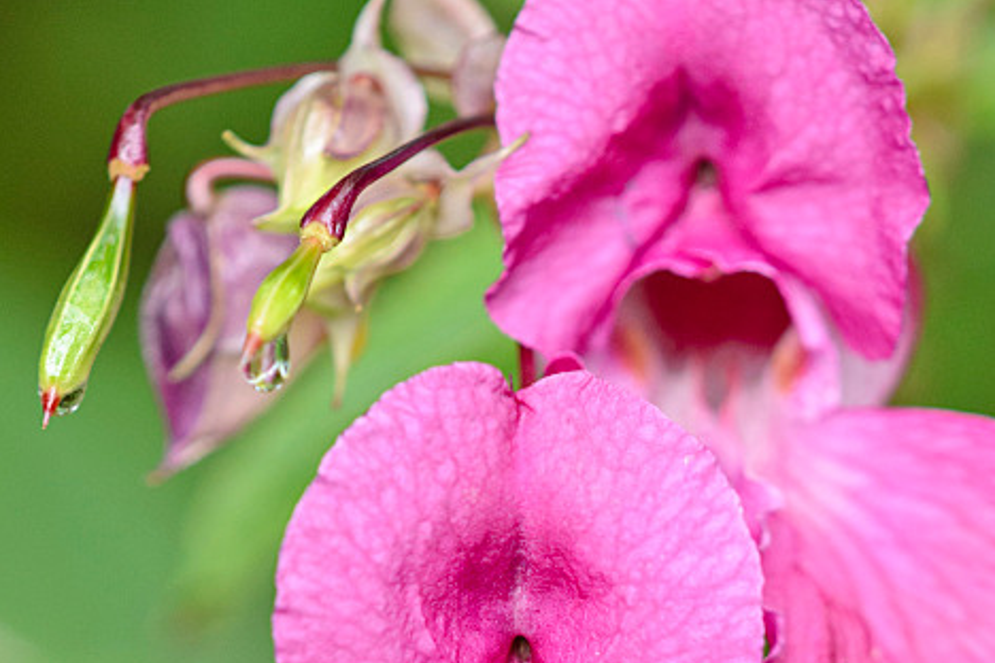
Find the distance between the green seed pod near column 88, row 307 and the camera.
A. 0.064 m
B. 0.206 m
C. 0.115 m
C.
does the camera sit more than 0.3 m from the magenta petal near column 906, row 627
A. Yes
B. No
B.
Camera distance of the unopened bud cluster near column 288, row 213?
A. 0.535 m
B. 0.257 m
C. 0.060 m
D. 0.124 m
D.
